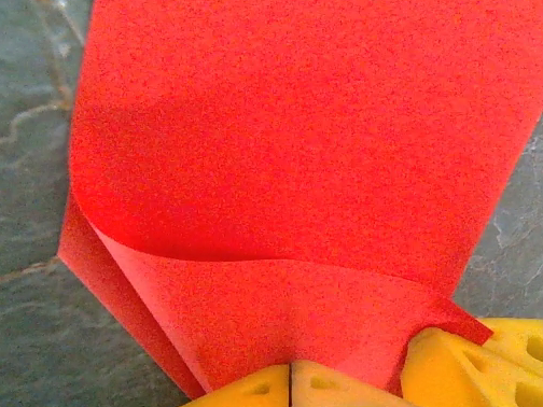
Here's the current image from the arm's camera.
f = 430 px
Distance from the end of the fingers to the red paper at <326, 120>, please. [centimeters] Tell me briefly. The straight-line distance between the gripper tips and the red paper at <326, 120> is 5.7 centimeters.
